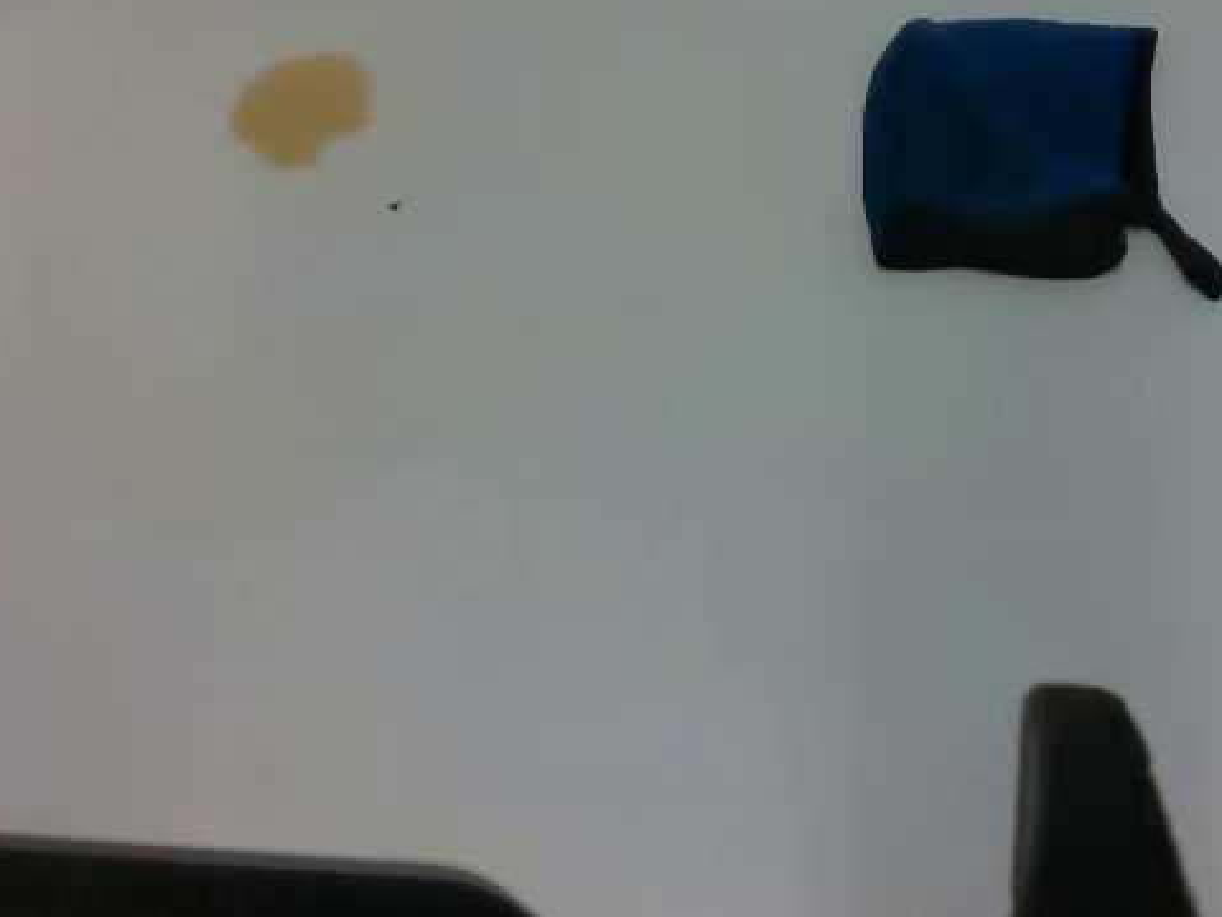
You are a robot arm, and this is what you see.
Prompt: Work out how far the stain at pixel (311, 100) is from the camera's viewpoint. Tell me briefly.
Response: Close to 62.7 cm.

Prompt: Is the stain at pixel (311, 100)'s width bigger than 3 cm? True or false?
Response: True.

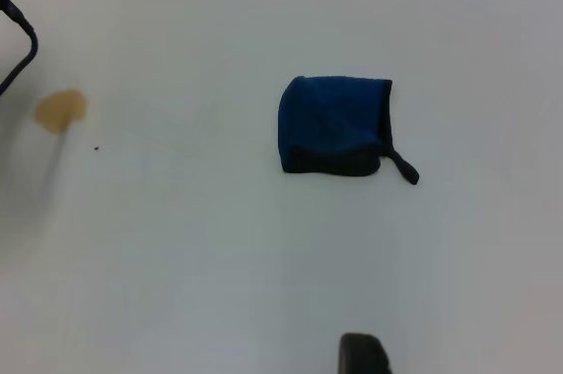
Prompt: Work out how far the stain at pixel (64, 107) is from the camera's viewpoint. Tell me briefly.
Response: Close to 62.7 cm.

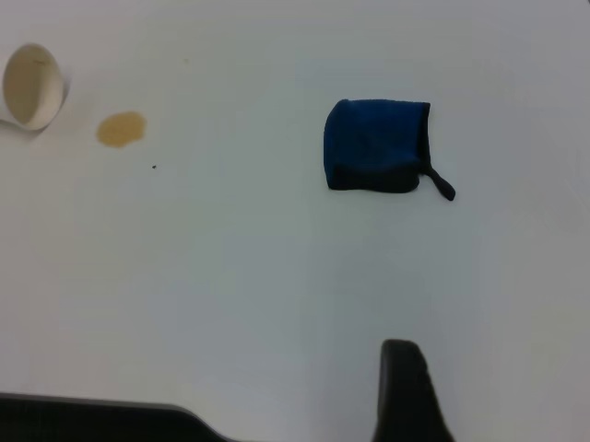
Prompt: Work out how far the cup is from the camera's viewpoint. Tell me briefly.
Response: Close to 61.9 cm.

